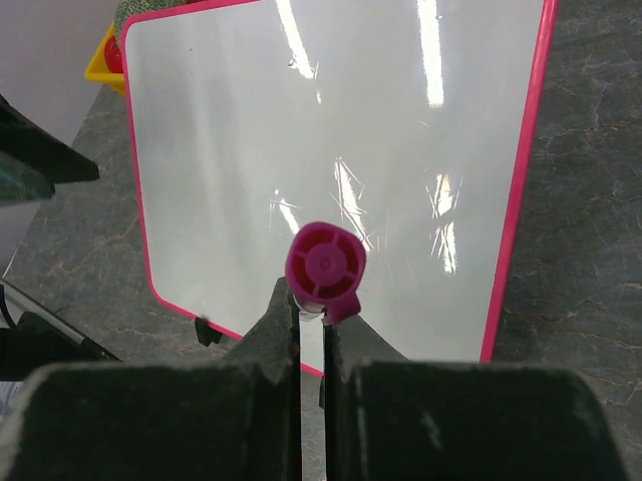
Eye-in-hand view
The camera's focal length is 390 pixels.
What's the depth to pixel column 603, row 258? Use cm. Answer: 27.7cm
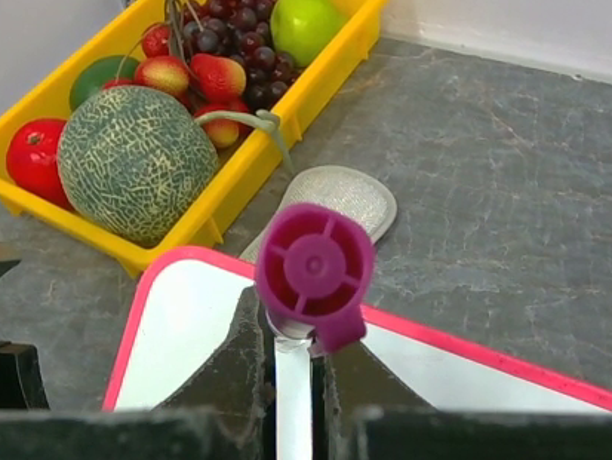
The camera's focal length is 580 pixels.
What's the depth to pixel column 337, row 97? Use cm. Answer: 56.4cm
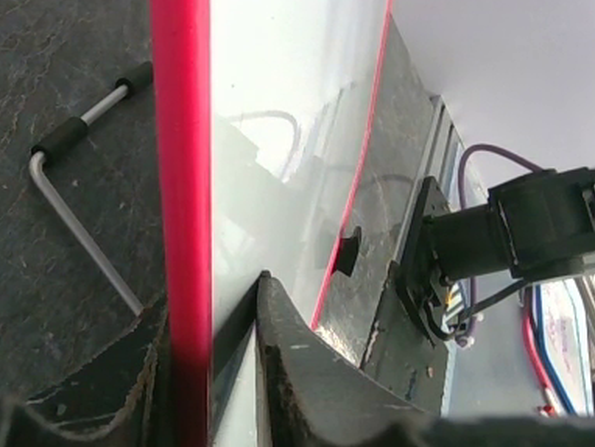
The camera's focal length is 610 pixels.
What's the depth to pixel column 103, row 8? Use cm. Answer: 28.7cm
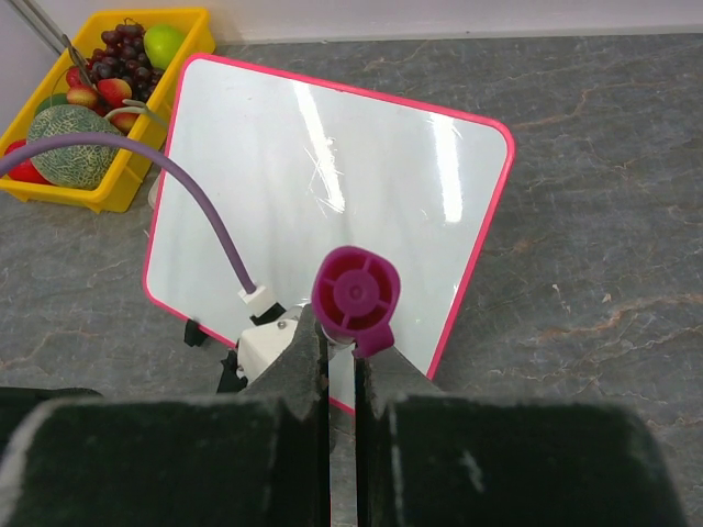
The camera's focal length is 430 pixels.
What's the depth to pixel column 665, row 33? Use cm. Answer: 55.1cm
